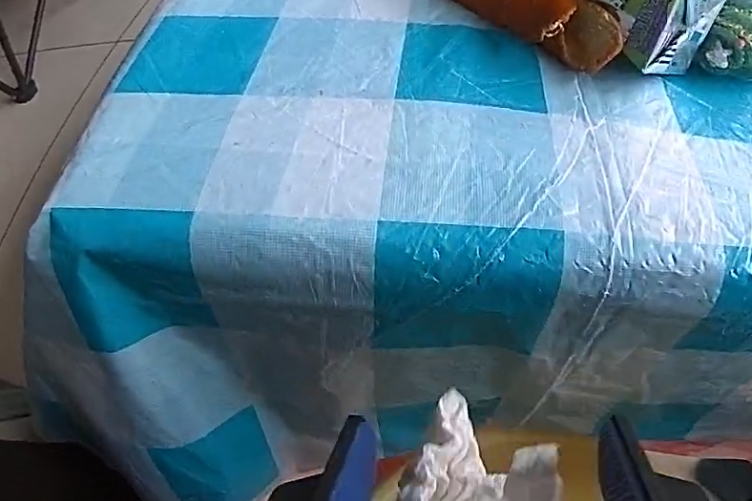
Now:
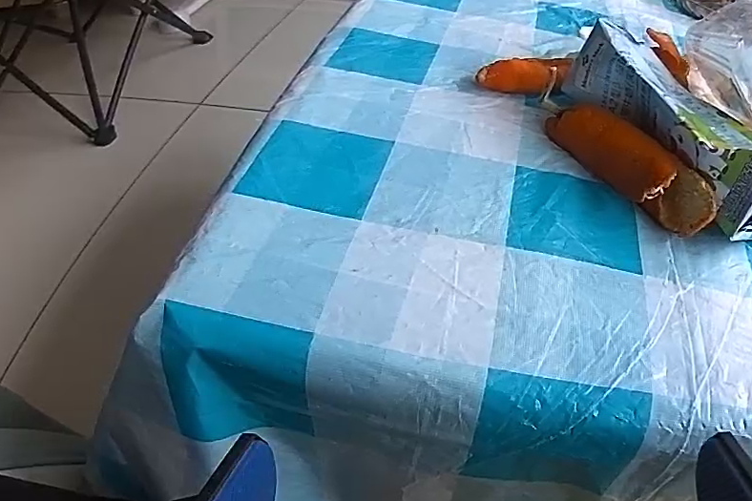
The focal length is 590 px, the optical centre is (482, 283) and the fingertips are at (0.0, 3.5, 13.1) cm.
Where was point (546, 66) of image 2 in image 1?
out of view
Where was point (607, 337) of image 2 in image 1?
[509, 177]
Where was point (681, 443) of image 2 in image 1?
[604, 284]
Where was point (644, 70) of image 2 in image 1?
out of view
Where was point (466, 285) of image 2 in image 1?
[352, 141]
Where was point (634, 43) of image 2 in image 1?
out of view
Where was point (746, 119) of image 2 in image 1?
out of view
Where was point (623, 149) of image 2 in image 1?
out of view
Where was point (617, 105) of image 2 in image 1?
out of view
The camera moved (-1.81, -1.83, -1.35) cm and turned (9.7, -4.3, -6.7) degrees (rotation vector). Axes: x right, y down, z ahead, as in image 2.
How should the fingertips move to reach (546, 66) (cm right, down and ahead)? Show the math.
In image 1: out of view, so can't triangulate
Estimated depth ≈ 30.1 cm
Right of the camera ≈ 3.4 cm
Down from the camera ≈ -11.7 cm
Offset = (right, down, depth) − fingertips = (3.4, -11.7, 30.1) − (0.0, 3.5, 13.1) = (3.4, -15.2, 17.0) cm
Is that point where the fingertips would close? no
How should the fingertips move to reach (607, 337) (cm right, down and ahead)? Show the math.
In image 1: (509, 177)
Lens distortion: small
Corrected for the turn = (509, 177) rotated by (-9.7, 4.3, 6.7) degrees = (559, 284)
Shift in y = 284 − 337 = -53 px
Pixels from centre = 284 − 283 = 1 px
Depth = (focal length × move down − pixels from centre × move ahead) / shift = (590 × (-1.83) − 1 × (-1.35)) / (-53) = (-1079.7 − (-1.35)) / (-53) = -1078.35 / (-53) = 20.3 cm
Right of the camera = (x − centre x) × depth / focal length = (607 − 482) × 20.3 / 590 = 4.3 cm
Down from the camera = (y − centre y) × depth / focal length = (337 − 283) × 20.3 / 590 = 1.9 cm
Offset = (right, down, depth) − fingertips = (4.3, 1.9, 20.3) − (0.0, 3.5, 13.1) = (4.3, -1.6, 7.2) cm
Is that point where the fingertips would close? no
